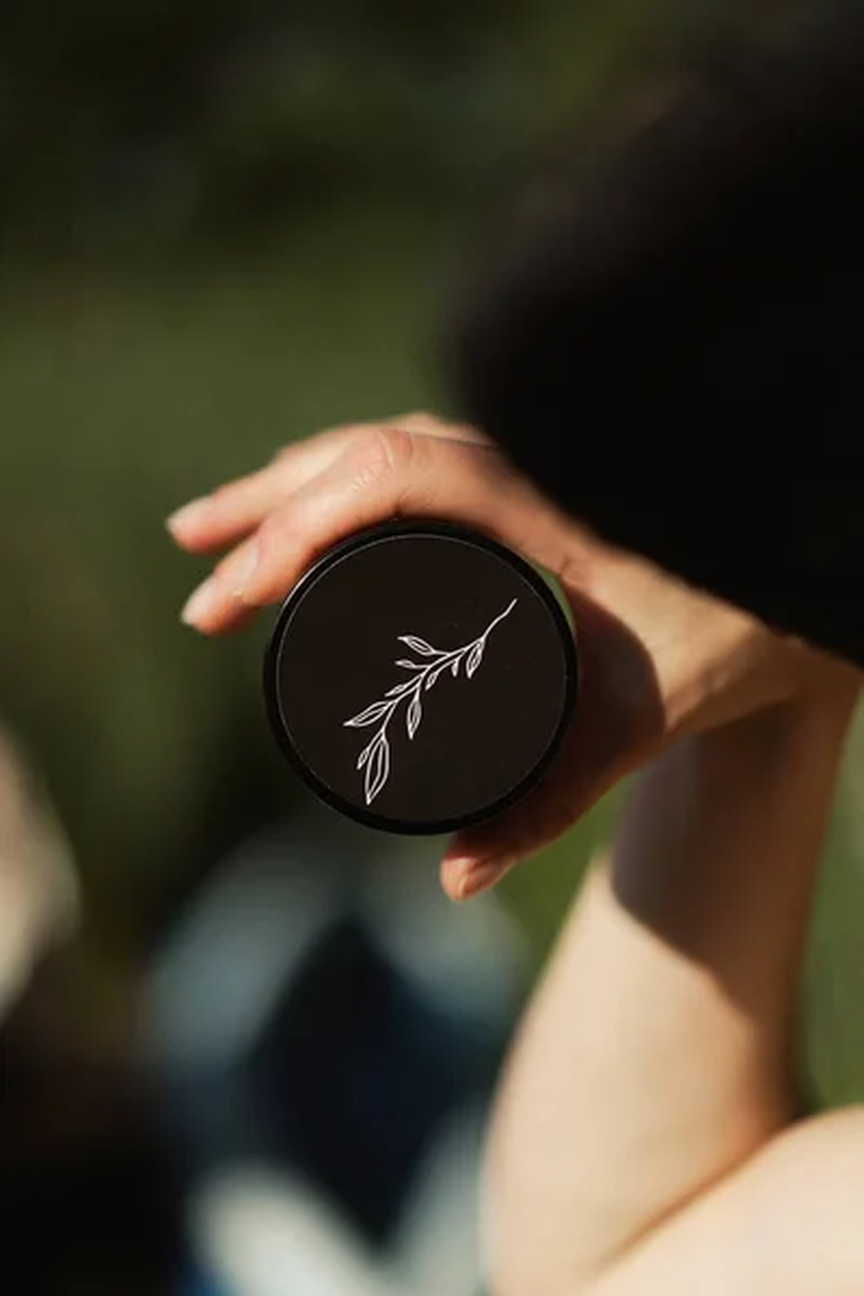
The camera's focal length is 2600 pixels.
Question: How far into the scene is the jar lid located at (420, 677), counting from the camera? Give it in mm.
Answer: The camera is 577 mm from the jar lid located at (420, 677).

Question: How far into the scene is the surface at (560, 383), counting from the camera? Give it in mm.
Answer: The camera is 558 mm from the surface at (560, 383).

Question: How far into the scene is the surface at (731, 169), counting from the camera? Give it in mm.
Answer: The camera is 553 mm from the surface at (731, 169).

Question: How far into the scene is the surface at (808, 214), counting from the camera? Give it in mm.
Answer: The camera is 525 mm from the surface at (808, 214).

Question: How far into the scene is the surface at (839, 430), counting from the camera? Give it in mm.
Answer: The camera is 520 mm from the surface at (839, 430).

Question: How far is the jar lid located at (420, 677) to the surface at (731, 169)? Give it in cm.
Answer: About 12.9 cm apart.

